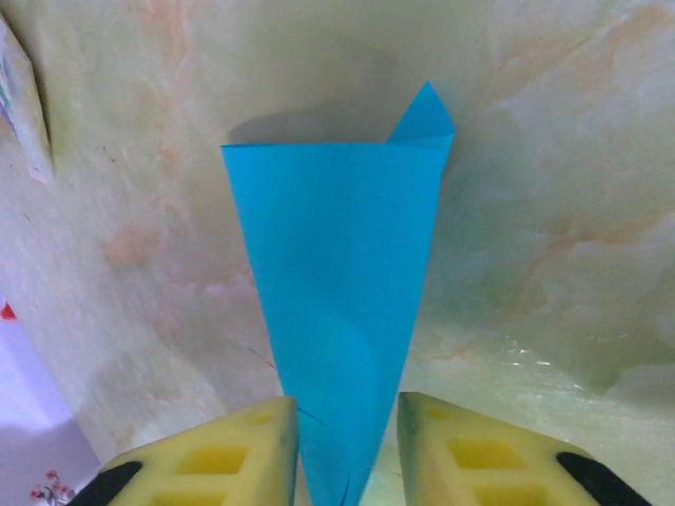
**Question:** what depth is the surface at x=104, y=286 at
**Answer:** ~27.1 centimetres

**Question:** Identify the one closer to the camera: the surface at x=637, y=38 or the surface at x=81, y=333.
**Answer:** The surface at x=637, y=38

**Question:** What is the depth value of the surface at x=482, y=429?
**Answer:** ~7.2 centimetres

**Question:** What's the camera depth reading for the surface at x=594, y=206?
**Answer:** ~7.7 centimetres

